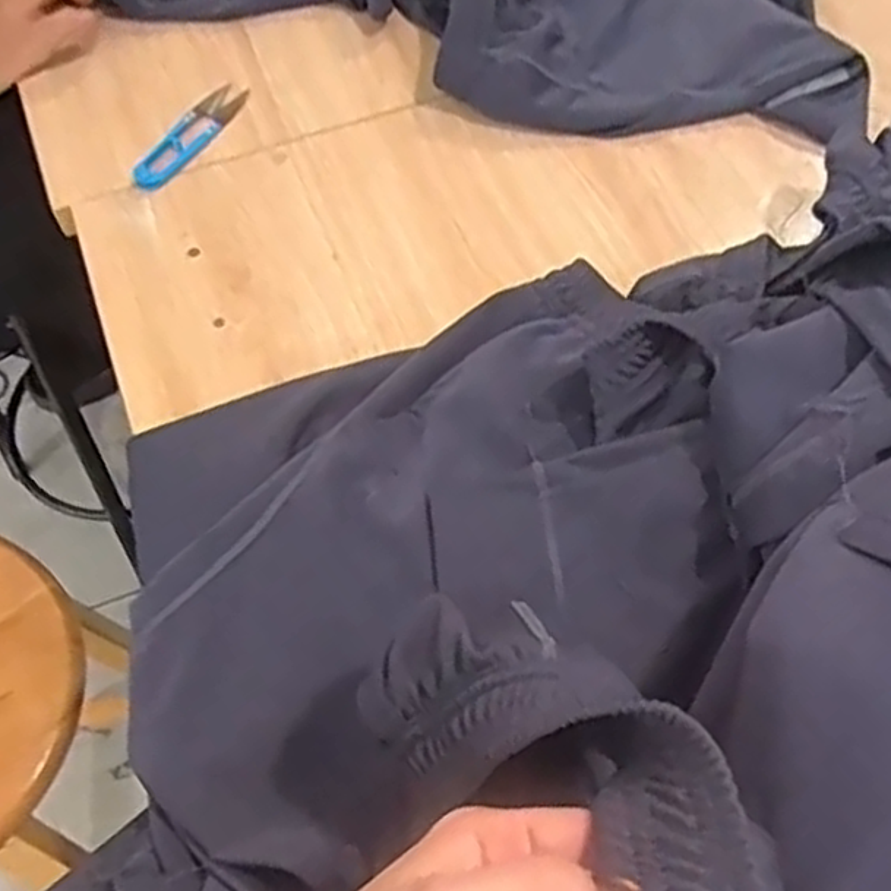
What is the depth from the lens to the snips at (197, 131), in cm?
73.6
